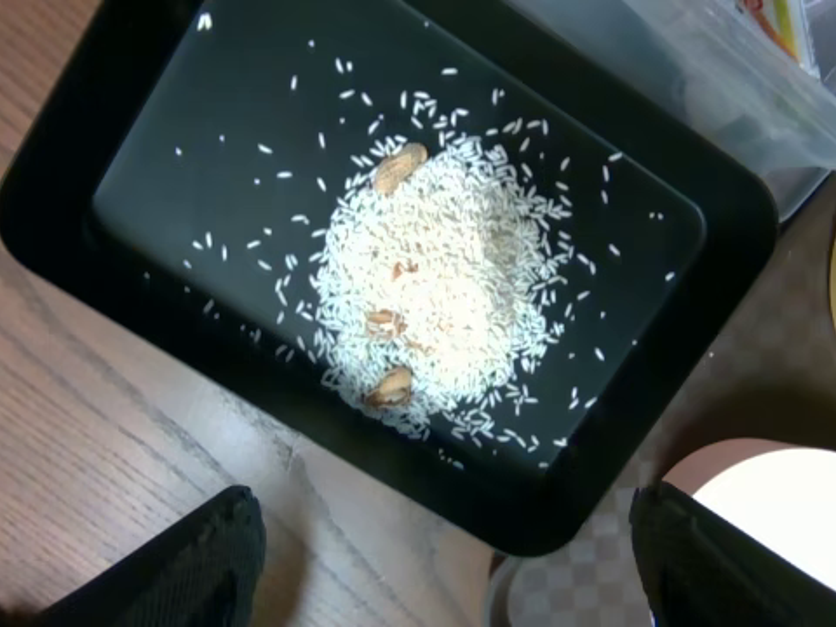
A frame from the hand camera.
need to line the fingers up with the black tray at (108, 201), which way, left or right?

I'm going with left.

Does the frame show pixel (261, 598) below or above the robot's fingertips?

In the frame, pixel (261, 598) is below the robot's fingertips.

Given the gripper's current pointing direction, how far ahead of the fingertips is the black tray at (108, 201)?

About 0.180 metres, forward only.

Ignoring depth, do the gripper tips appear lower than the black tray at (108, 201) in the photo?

Yes.

